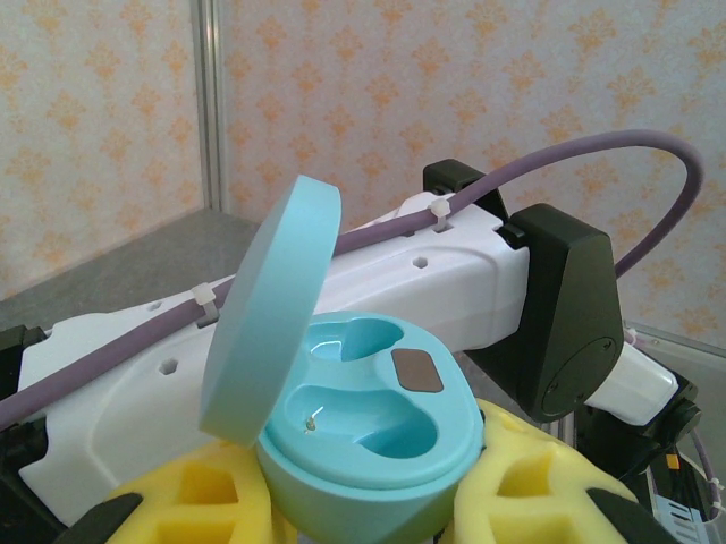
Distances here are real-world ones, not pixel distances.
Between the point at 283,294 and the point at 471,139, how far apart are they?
0.708 meters

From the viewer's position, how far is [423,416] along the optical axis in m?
0.075

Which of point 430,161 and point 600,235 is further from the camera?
point 430,161

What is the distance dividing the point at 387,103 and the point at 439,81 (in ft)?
0.304

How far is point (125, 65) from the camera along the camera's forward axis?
2.258 feet

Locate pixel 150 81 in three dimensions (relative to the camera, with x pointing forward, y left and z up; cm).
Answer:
(73.7, 34.5, 32.0)

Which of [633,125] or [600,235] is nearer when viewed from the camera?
[600,235]

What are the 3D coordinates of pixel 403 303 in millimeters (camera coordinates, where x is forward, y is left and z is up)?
(162, -17, -11)

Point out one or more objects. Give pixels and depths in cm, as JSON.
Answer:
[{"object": "charging case", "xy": [363, 419], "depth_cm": 7.7}]

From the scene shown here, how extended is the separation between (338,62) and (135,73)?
1.073 ft

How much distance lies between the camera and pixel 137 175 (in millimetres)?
771

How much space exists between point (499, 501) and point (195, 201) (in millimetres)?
951

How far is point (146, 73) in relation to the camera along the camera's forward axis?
2.389 ft

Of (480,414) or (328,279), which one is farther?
(328,279)

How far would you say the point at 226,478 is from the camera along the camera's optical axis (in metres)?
0.071

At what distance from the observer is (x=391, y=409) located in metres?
0.078

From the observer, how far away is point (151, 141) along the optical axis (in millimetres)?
776

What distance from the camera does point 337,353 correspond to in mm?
103
